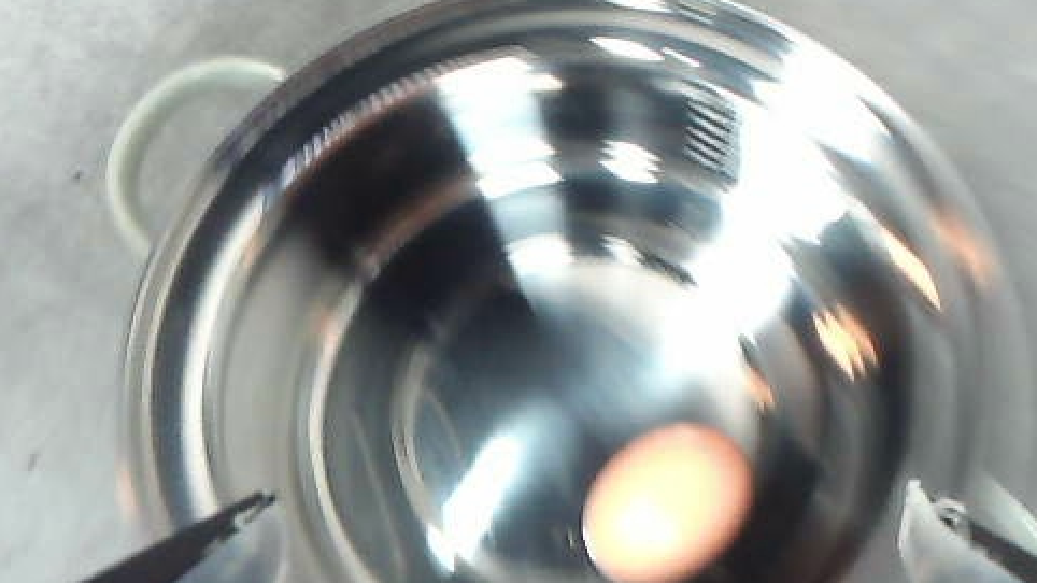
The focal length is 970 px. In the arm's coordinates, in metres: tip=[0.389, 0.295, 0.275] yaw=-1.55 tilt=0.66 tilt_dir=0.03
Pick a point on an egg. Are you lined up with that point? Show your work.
Egg: pixel (661, 502)
Spot straight below the gripper: (611, 580)
Gap right in the picture ≈ 0.018 m
Gap up in the picture ≈ 0.027 m
Picture right, in the arm's axes = (cos(yaw), sin(yaw)) = (cos(-1.55), sin(-1.55)) = (0.021, -1.000)
Picture up, in the arm's axes = (-sin(yaw), cos(yaw)) = (1.000, 0.021)
Move = gap right × picture right + gap up × picture up = 0.018 × (0.021, -1.000) + 0.027 × (1.000, 0.021) = (0.027, -0.017) m
Target = tip + move = (0.389, 0.295) + (0.027, -0.017) = (0.416, 0.278) m
Distance to move = √(0.027² + (-0.017)²) = 0.032 m
Lined up (within 0.02 m)? 0.032 ≥ 0.02, so no
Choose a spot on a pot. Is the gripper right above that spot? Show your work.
Pot: pixel (186, 313)
Spot straight below the gripper: (611, 580)
Gap right in the picture ≈ -0.119 m
Gap up in the picture ≈ 0.067 m
Picture right, in the arm's axes = (cos(yaw), sin(yaw)) = (cos(-1.55), sin(-1.55)) = (0.021, -1.000)
Picture up, in the arm's axes = (-sin(yaw), cos(yaw)) = (1.000, 0.021)
Move = gap right × picture right + gap up × picture up = -0.119 × (0.021, -1.000) + 0.067 × (1.000, 0.021) = (0.065, 0.120) m
Target = tip + move = (0.389, 0.295) + (0.065, 0.120) = (0.454, 0.415) m
Distance to move = √(0.065² + 0.120²) = 0.136 m
Lined up (within 0.02 m)? 0.136 ≥ 0.02, so no
